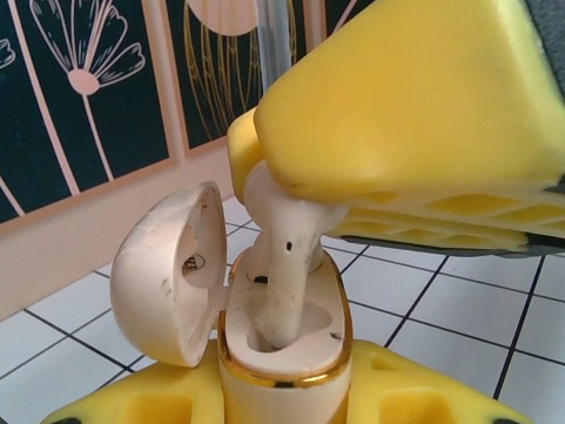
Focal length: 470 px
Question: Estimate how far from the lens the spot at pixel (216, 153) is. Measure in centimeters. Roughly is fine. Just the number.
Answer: 79

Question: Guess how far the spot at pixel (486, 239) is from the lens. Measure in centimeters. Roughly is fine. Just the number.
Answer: 10

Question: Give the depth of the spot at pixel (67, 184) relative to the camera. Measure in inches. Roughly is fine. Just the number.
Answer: 23

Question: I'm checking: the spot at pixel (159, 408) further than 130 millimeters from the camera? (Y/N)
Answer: N

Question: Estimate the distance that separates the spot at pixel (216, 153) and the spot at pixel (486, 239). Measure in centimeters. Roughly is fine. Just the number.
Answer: 72

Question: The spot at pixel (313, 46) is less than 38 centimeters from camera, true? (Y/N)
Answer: N

